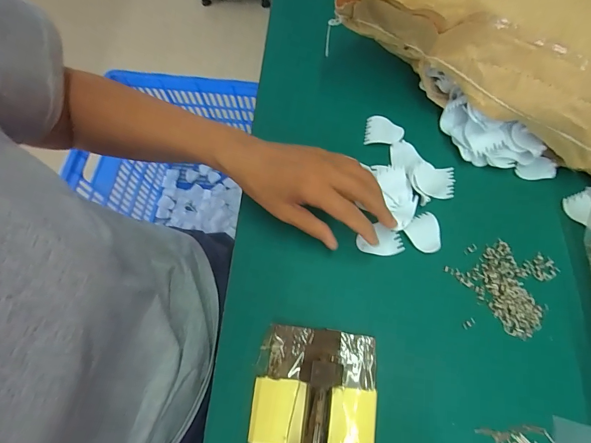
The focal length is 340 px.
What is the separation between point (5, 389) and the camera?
7.84 inches

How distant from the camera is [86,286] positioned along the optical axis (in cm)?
23.0

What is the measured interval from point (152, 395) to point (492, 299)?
35.5 cm

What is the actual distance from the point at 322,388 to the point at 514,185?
1.035 feet

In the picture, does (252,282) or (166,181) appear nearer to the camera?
(252,282)

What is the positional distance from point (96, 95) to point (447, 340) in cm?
42.3

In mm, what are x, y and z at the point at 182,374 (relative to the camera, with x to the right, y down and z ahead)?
(-120, 166, 380)

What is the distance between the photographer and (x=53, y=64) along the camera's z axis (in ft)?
1.063

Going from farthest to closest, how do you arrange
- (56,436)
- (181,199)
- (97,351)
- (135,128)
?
(181,199)
(135,128)
(97,351)
(56,436)

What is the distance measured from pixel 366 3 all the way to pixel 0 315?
1.270 ft

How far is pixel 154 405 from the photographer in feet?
1.159

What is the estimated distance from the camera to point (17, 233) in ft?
0.669

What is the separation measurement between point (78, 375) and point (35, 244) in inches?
3.68

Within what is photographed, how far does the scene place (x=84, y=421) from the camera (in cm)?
25.9

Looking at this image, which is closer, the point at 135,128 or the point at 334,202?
the point at 334,202

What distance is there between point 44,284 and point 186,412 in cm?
26.6

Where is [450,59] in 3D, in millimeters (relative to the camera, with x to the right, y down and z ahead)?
(171, -177, 357)

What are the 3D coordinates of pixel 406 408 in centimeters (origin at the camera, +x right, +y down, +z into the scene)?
(11.0, 18.3, 32.2)

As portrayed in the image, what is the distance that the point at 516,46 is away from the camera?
1.026 ft

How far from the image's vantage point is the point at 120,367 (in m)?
0.306

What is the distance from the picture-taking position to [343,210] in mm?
303

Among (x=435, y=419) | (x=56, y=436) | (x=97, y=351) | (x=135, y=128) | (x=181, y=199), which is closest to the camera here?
(x=56, y=436)

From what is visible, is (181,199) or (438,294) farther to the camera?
(181,199)
